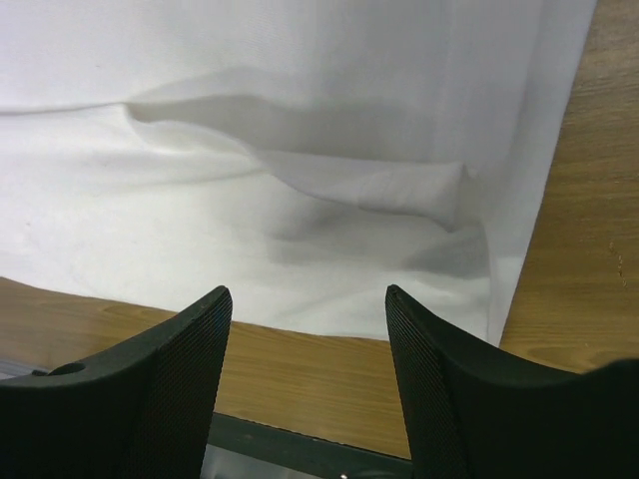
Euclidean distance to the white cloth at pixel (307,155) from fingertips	0.051m
